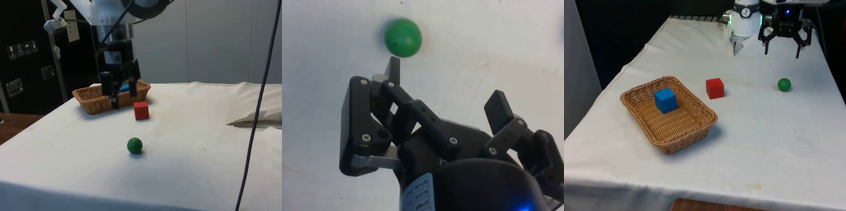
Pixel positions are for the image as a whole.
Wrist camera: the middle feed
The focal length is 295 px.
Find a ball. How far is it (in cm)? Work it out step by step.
Position in the image: (403, 37)
Endpoints: (403, 18), (403, 57)
Size in the image = 57 - 18 = 39 px
True size ~ 4.4 cm
Distance from the camera = focal length * true size / size in the image = 295 * 4.4 / 39 = 33.3 cm
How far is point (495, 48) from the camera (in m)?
0.39
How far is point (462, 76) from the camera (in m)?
0.41
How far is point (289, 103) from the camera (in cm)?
43.7
